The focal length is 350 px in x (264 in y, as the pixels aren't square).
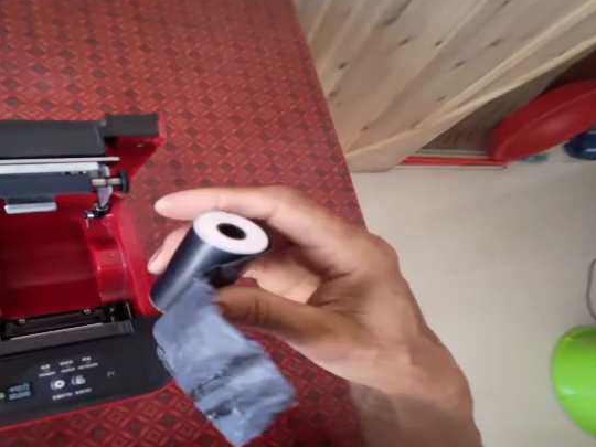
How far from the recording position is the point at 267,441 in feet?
0.911

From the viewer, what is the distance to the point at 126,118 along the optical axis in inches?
5.62

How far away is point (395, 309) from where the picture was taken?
157 mm

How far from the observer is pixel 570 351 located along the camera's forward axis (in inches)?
80.14

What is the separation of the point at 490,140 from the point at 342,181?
1.771 meters

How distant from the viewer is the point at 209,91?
0.403 metres

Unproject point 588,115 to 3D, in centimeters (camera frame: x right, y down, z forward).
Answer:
(108.4, -53.8, 216.7)

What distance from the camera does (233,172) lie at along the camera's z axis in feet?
1.229

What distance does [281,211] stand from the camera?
0.475 feet

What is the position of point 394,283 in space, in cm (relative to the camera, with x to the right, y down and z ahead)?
(3.4, 3.1, 15.6)

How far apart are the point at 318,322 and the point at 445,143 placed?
6.394ft

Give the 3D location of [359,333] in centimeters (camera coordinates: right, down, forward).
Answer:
(2.3, 5.7, 15.0)

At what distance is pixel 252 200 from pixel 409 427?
18.2 centimetres

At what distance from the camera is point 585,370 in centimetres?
200.9

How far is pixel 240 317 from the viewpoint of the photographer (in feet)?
0.433
